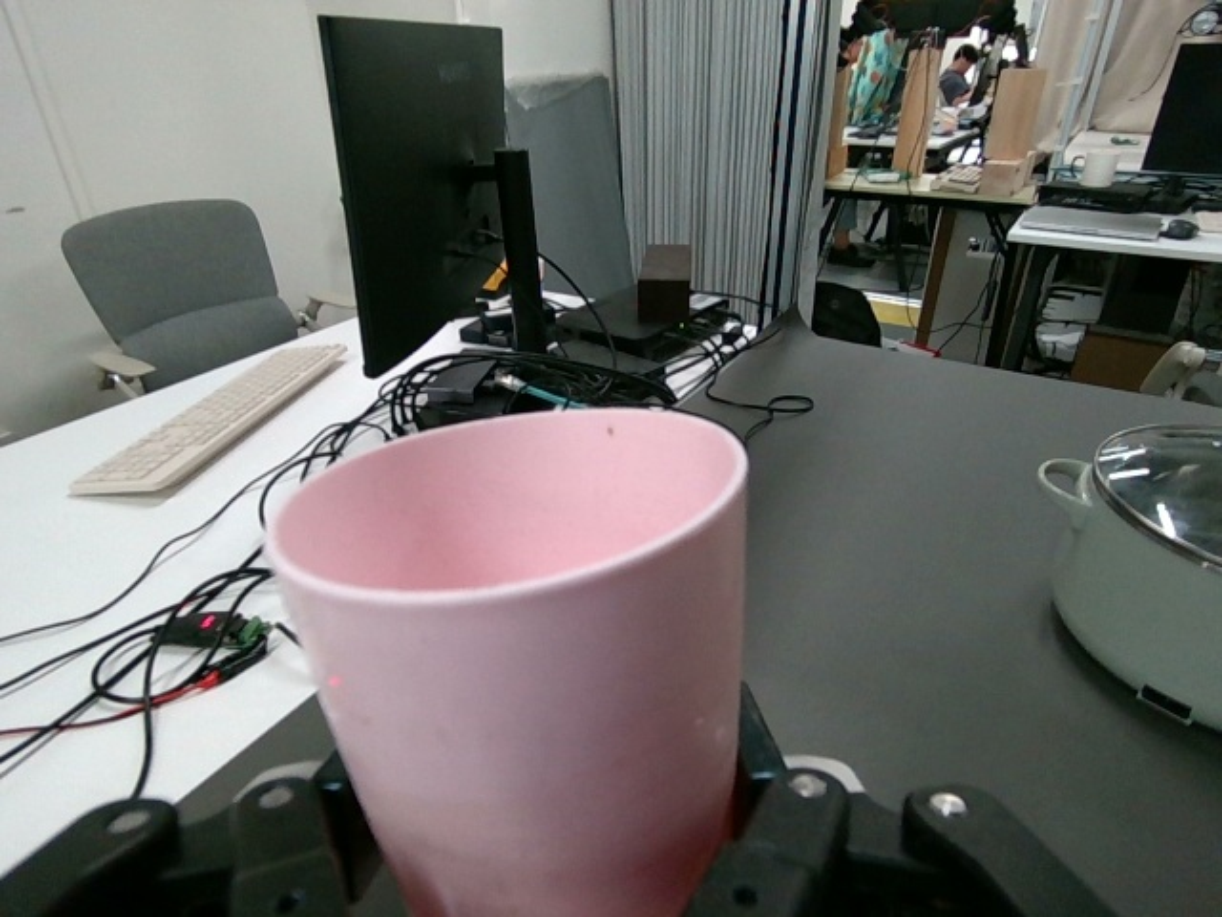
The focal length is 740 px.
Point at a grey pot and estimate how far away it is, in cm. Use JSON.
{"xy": [1158, 564], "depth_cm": 49.7}
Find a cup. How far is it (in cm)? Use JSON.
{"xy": [524, 631], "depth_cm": 7.8}
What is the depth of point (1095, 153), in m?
2.170
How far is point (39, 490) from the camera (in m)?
0.859
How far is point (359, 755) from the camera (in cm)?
9.7
